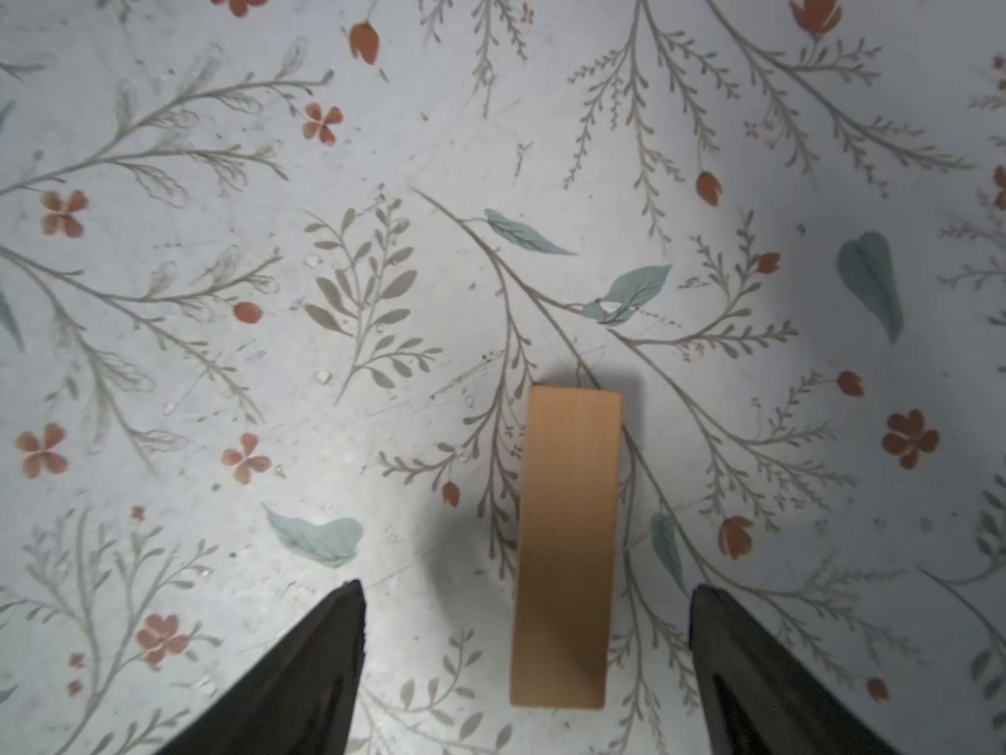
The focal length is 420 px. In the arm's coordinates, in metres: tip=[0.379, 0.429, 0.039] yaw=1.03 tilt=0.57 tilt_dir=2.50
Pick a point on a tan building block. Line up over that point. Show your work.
Tan building block: at (565, 543)
Where the gripper would land: (533, 596)
Gap right in the picture ≈ 0.008 m
Gap up in the picture ≈ 0.012 m
Picture right, in the arm's axes = (cos(yaw), sin(yaw)) = (cos(1.03), sin(1.03)) = (0.515, 0.857)
Picture up, in the arm's axes = (-sin(yaw), cos(yaw)) = (-0.857, 0.515)
Move = gap right * picture right + gap up * picture up = 0.008 * (0.515, 0.857) + 0.012 * (-0.857, 0.515) = (-0.006, 0.013) m
Goal = tip + move = (0.379, 0.429) + (-0.006, 0.013) = (0.373, 0.442) m
Distance to move = sqrt((-0.006)^2 + 0.013^2) = 0.014 m
Lined up before moving (within 0.02 m)? 0.014 < 0.02, so yes
